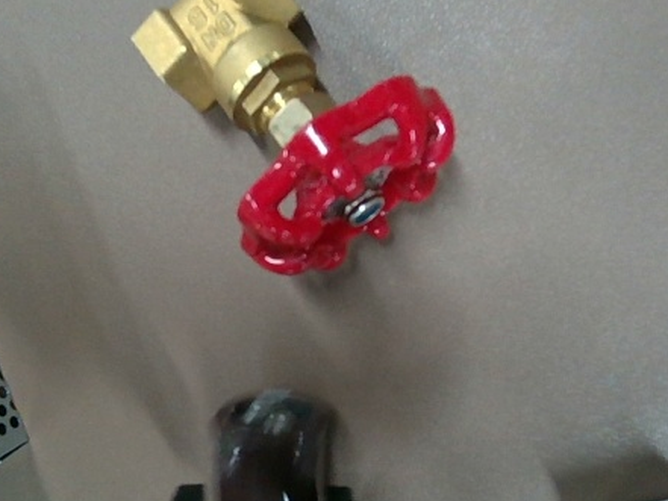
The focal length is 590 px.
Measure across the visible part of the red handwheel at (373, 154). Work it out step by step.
Actual span ≈ 5.0 cm
Opposite edges: (255, 260), (439, 96)
Span in pixels = √((439 - 255)² + (260 - 96)²) = 246 px
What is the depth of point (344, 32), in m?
0.144
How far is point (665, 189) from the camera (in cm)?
13.5
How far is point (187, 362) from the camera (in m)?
0.175
